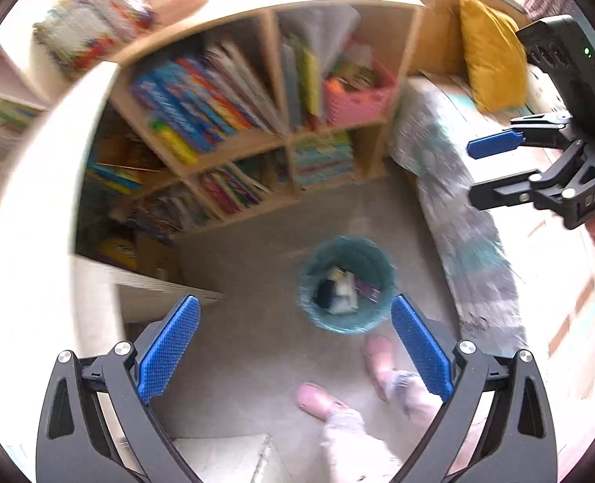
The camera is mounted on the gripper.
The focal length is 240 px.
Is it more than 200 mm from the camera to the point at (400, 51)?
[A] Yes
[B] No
A
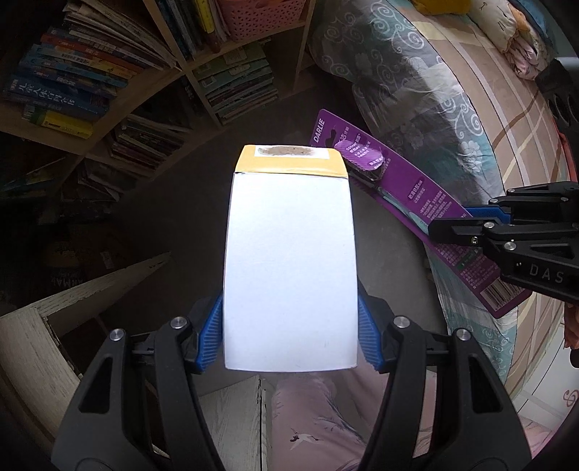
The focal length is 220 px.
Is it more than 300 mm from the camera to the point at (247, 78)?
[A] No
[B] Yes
B
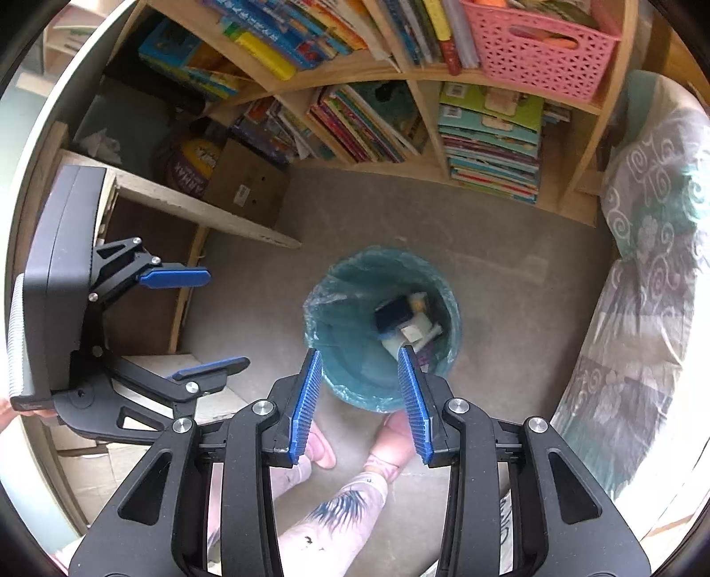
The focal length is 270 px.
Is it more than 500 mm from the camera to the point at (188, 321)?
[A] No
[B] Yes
B
